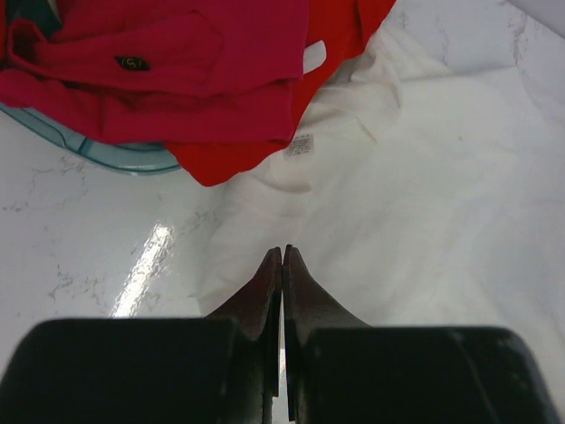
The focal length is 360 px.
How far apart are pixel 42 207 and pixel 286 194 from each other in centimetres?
22.2

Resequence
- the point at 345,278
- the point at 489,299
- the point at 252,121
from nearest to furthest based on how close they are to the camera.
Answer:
the point at 252,121, the point at 345,278, the point at 489,299

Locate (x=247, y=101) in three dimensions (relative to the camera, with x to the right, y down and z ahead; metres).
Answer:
(-0.023, -0.072, 0.231)

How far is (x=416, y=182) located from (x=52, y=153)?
1.174 ft

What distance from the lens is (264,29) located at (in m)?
0.237

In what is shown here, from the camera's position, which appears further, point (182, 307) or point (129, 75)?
point (182, 307)

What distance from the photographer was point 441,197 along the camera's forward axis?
0.386 meters

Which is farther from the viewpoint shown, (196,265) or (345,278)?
(345,278)

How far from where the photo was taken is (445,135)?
0.388 metres

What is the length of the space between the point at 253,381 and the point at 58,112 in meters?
0.248

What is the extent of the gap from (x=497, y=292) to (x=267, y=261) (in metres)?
0.373

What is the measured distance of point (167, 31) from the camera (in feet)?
0.842

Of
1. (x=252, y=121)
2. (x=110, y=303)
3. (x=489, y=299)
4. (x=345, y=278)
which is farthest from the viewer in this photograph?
(x=489, y=299)

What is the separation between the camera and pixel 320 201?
0.361 meters

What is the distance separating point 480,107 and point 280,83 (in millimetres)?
280

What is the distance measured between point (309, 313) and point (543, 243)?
44.3cm

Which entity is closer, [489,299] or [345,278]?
[345,278]

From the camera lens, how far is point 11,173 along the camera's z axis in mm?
311

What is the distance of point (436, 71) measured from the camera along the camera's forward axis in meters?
0.393

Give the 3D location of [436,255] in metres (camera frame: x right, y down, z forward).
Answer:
(0.167, 0.048, 0.380)

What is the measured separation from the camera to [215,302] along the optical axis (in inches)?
13.26

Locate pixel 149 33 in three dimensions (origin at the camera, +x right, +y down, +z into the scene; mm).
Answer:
(-95, -128, 253)

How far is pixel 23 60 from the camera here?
9.65 inches
